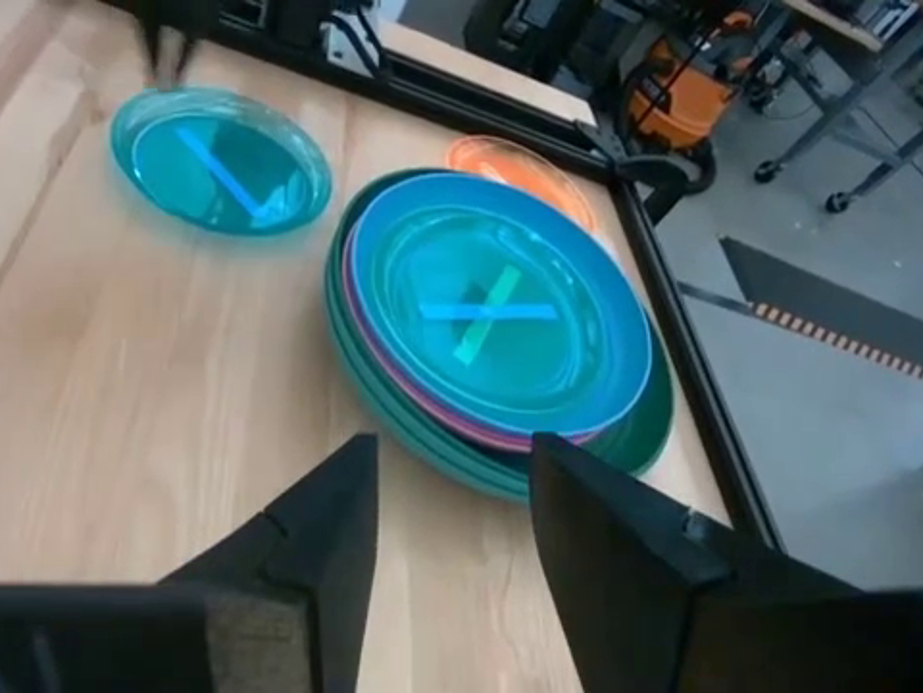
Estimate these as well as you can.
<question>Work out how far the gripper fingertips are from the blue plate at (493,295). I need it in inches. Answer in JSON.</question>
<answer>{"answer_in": 11.8}</answer>
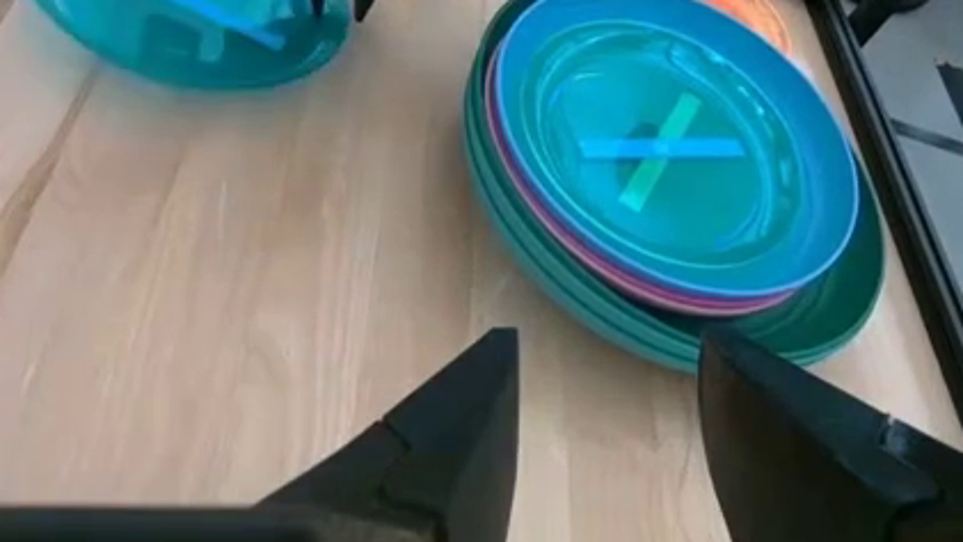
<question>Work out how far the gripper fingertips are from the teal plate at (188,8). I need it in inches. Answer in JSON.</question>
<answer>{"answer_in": 13.8}</answer>
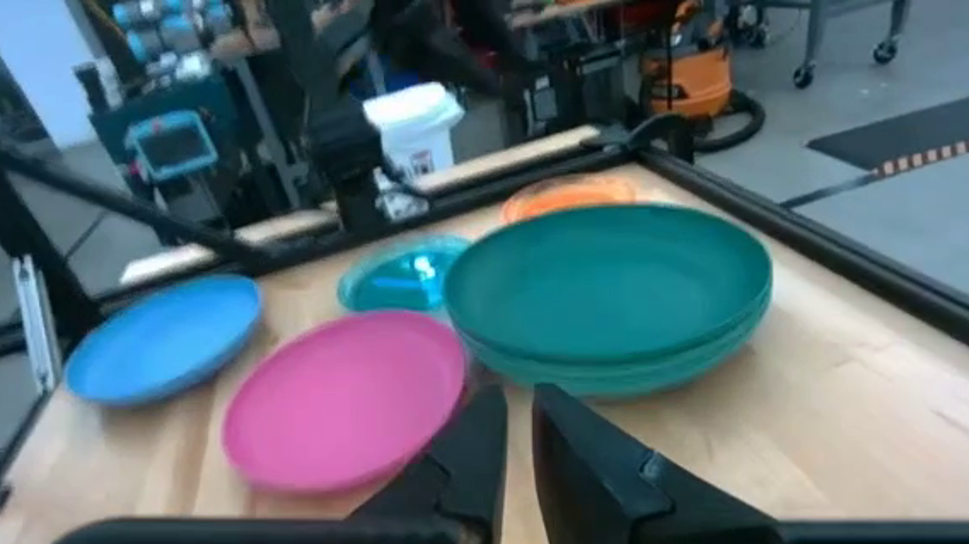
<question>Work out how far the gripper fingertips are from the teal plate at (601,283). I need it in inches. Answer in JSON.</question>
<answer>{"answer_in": 16.1}</answer>
